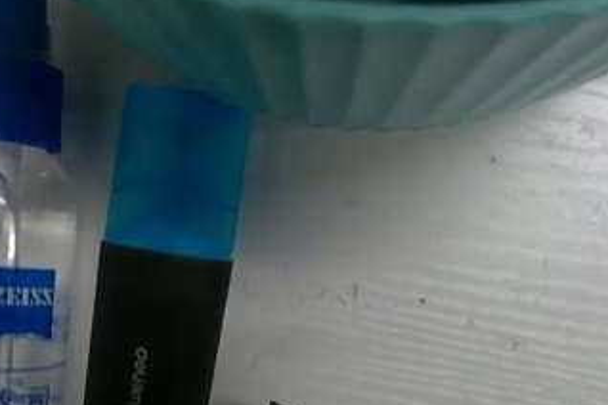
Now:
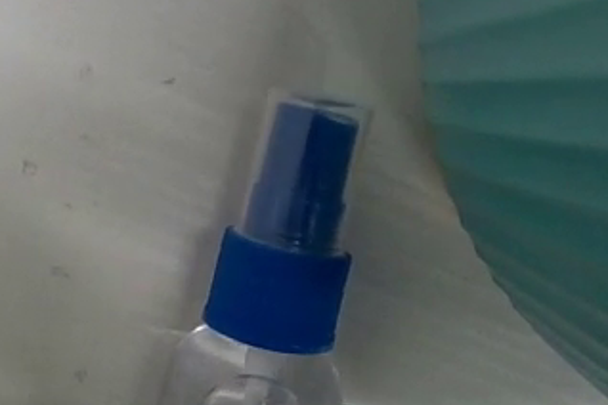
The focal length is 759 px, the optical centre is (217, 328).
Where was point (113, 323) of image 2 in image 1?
out of view
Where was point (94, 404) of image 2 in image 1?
out of view
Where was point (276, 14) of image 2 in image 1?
out of view
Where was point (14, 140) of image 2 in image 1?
out of view
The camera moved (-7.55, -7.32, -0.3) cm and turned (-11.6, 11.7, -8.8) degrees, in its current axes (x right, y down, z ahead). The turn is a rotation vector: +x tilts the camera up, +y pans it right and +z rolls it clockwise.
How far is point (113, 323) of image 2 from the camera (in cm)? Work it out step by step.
In image 1: out of view, so can't triangulate
Depth ≈ 14.4 cm
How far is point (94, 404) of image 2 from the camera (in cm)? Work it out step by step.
In image 1: out of view, so can't triangulate
Depth ≈ 14.9 cm
